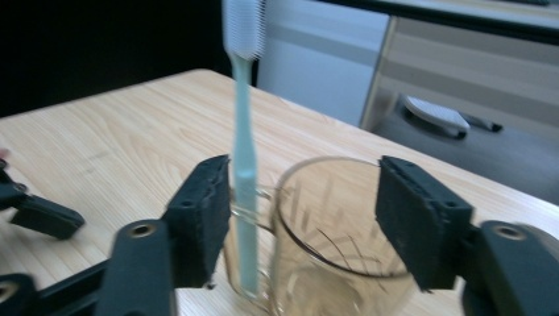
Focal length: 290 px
Q1. Which is the more distant of the spot at column 546, row 166 and the spot at column 512, row 90?
A) the spot at column 512, row 90 B) the spot at column 546, row 166
A1. B

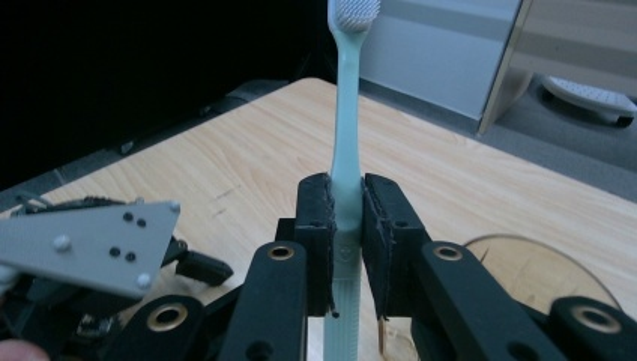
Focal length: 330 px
Q2. Which is the more distant of the spot at column 487, row 133 and the pale mint toothbrush near column 346, row 136?
A) the pale mint toothbrush near column 346, row 136 B) the spot at column 487, row 133
A2. B

